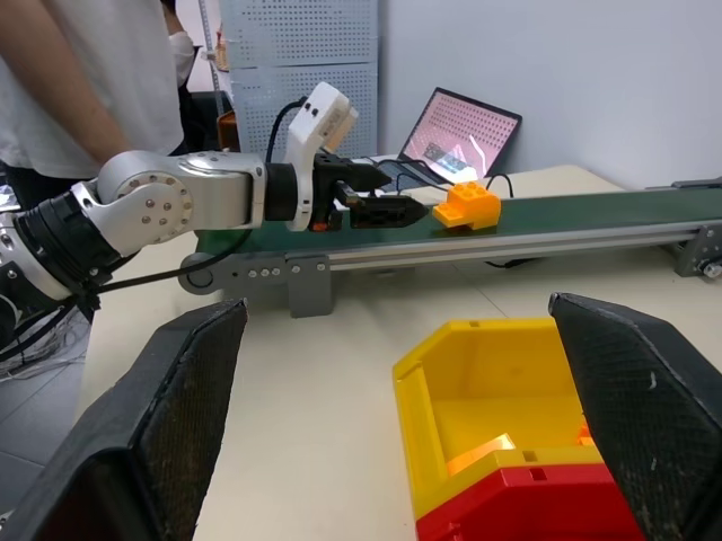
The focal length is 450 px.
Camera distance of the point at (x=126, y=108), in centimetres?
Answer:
Maybe 81.3 centimetres.
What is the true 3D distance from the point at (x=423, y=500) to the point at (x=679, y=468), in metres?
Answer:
Approximately 0.204 metres.
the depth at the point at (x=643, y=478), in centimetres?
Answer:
It's roughly 7.1 centimetres from the lens.
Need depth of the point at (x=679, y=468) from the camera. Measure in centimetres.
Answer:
About 6.4 centimetres from the camera.
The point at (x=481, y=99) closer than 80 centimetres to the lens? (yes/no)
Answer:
no
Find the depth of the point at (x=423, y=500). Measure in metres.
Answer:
The point at (x=423, y=500) sits about 0.242 metres away.
